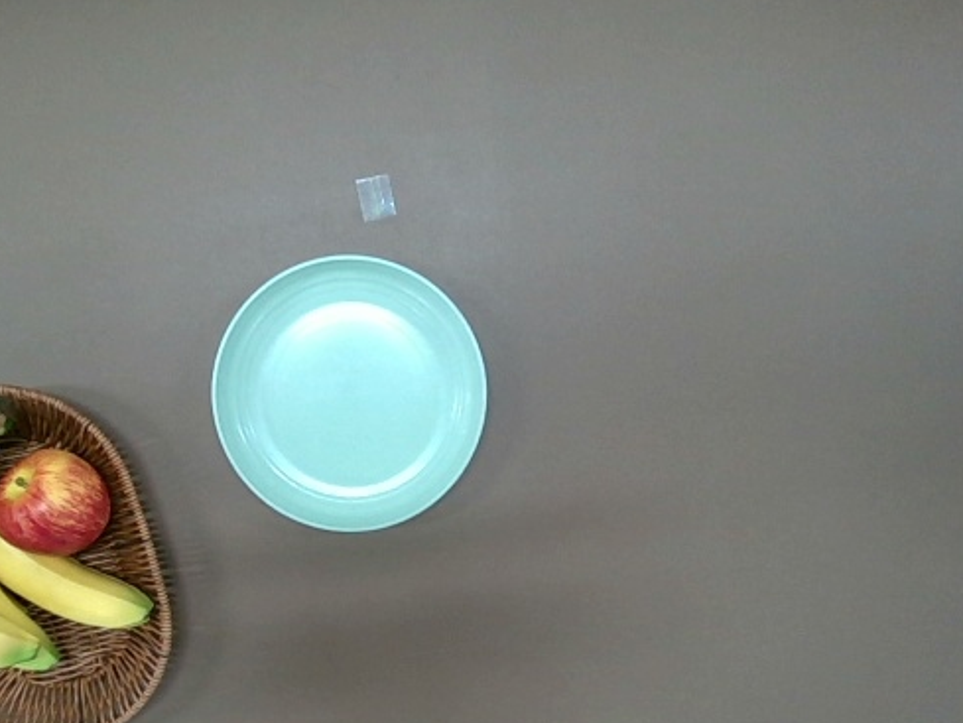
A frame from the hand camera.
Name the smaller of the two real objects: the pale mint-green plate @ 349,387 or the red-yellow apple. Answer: The red-yellow apple
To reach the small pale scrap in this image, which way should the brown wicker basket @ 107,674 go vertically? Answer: Up
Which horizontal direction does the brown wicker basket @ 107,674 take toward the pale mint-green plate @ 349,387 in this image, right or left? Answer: Right
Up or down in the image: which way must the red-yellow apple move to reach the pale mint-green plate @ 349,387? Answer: Up
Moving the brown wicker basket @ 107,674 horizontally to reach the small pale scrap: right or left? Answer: Right
